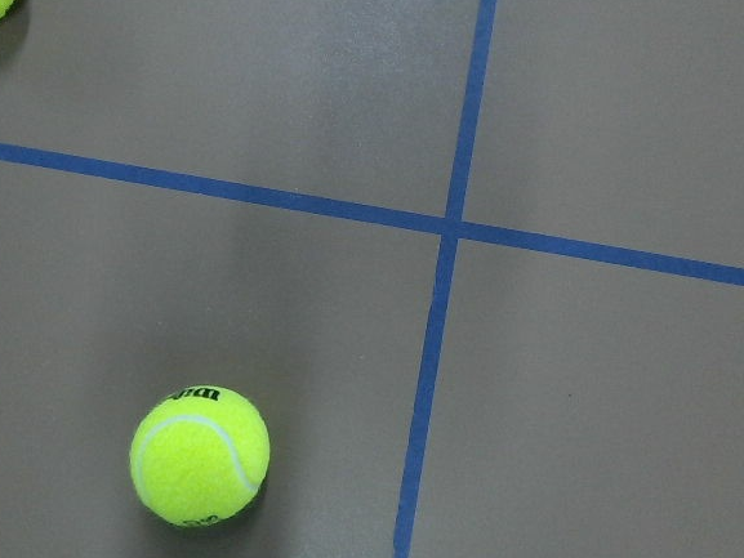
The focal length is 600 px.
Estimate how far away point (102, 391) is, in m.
0.344
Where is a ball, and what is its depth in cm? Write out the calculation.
Position in the image: (200, 450)
Edge pixels: (199, 385), (199, 525)
Span in the image = 525 - 385 = 140 px
True span ≈ 6.5 cm
Distance = focal length * true span / span in the image = 600 * 6.5 / 140 = 27.9 cm
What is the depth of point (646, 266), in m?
0.349
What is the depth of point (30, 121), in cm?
35.6
